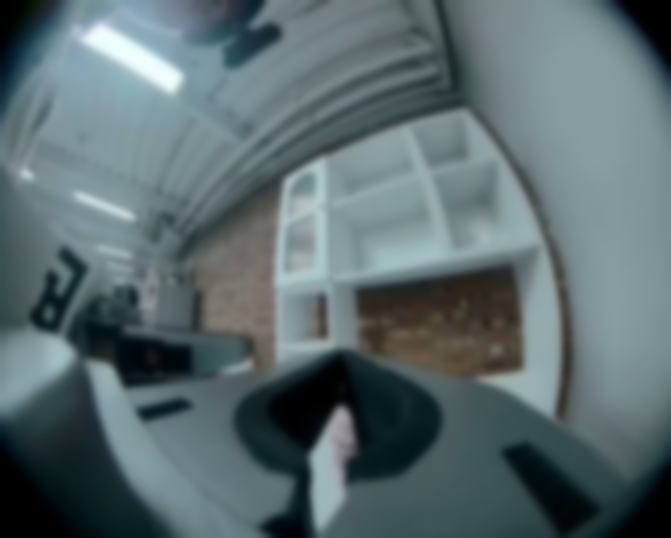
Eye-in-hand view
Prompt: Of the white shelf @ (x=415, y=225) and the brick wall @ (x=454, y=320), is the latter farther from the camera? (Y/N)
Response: N

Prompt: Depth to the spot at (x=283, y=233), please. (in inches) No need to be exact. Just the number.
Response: 31

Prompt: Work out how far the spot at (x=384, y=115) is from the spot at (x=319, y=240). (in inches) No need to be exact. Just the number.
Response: 48

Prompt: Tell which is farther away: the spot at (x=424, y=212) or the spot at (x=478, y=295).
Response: spot at (x=424, y=212)

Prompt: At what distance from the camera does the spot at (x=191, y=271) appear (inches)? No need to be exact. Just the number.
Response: 95

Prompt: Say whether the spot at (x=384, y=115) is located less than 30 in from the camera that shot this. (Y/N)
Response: N

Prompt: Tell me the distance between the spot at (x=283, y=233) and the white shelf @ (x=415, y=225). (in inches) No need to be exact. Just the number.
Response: 24

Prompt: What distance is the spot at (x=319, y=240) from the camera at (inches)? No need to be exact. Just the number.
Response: 26

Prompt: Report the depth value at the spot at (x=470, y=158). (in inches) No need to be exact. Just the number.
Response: 23

